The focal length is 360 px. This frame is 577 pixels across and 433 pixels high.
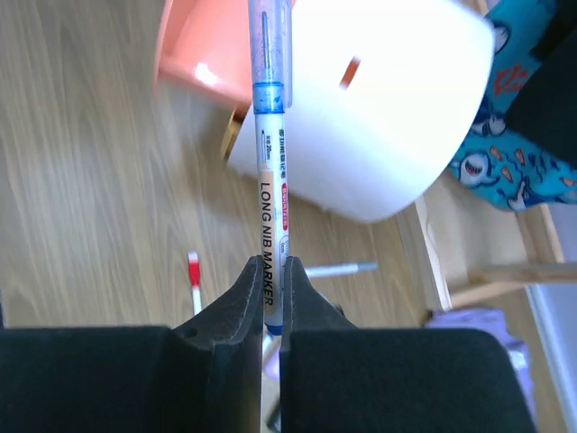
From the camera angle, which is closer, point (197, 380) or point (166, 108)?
point (197, 380)

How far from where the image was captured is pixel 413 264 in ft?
1.657

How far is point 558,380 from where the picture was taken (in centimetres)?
55.6

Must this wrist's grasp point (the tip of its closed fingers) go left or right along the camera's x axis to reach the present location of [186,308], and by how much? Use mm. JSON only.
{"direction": "left", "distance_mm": 120}

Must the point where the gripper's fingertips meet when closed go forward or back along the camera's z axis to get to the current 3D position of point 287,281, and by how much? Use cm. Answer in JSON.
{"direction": "back", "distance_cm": 3.5}

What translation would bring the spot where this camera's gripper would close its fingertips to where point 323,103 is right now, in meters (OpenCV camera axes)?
(0.030, -0.105, 0.114)

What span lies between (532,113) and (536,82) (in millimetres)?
25

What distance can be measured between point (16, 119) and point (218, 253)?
28.3cm

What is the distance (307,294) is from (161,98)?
438 millimetres

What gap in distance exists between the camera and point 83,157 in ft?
1.387

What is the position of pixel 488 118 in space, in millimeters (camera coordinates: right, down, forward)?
(245, -124, 435)

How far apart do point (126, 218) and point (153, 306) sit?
0.359 feet

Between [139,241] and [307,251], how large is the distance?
0.699 feet

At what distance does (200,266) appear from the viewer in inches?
17.24

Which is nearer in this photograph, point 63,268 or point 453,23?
point 453,23

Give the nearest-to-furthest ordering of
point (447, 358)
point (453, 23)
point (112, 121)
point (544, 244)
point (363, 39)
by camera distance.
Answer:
point (447, 358), point (363, 39), point (453, 23), point (112, 121), point (544, 244)

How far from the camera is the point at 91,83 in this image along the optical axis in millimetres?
440

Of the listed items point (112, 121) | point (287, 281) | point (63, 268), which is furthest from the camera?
point (112, 121)

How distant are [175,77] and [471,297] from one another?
1.458 feet

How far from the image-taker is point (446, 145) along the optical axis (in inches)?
11.06

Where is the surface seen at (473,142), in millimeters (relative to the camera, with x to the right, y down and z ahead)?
(240, -100, 461)

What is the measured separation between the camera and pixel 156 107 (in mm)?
457

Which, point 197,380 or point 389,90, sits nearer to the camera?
point 197,380

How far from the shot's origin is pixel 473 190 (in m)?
0.494

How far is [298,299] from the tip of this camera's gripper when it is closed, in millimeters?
54

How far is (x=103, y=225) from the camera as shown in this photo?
0.416 meters

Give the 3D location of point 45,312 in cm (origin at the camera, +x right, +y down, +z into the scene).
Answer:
(-27.0, 10.4, 38.6)
